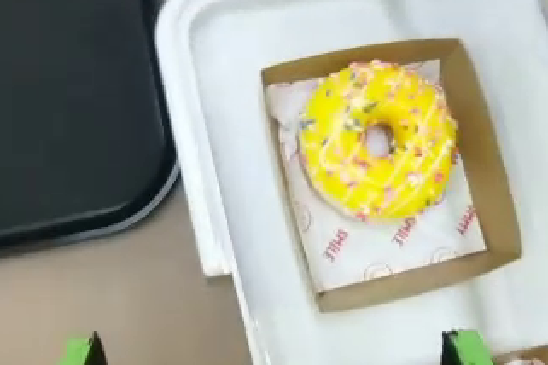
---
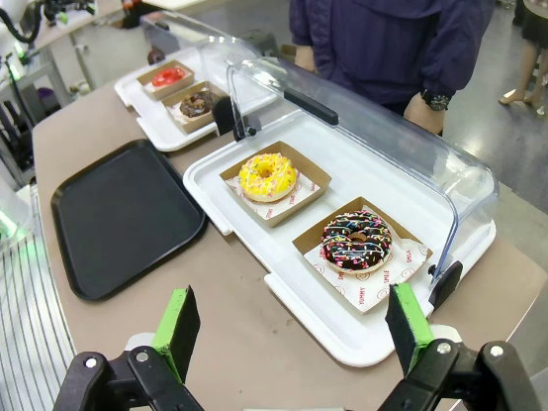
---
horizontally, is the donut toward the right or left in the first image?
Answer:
right
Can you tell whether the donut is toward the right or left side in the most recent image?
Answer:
right
